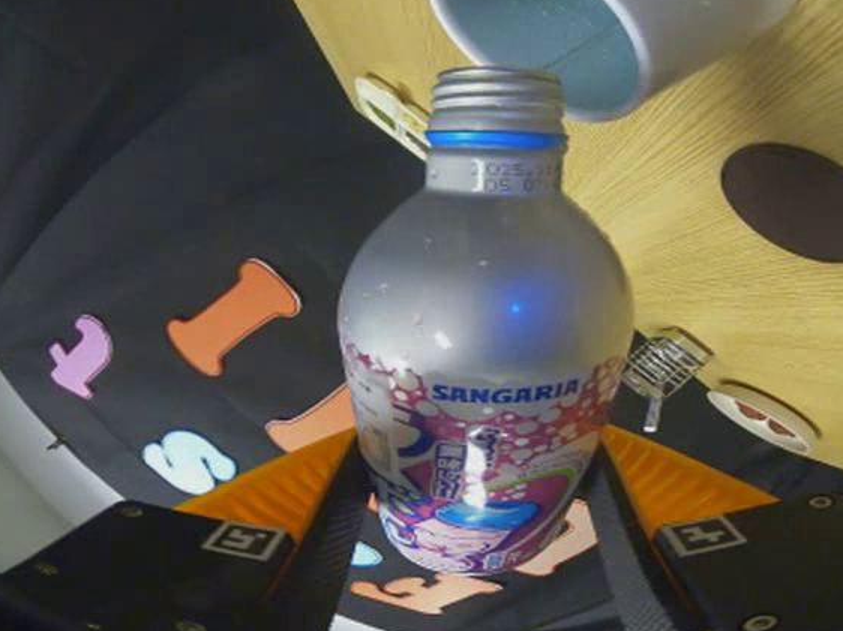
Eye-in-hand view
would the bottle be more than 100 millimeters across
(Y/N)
N
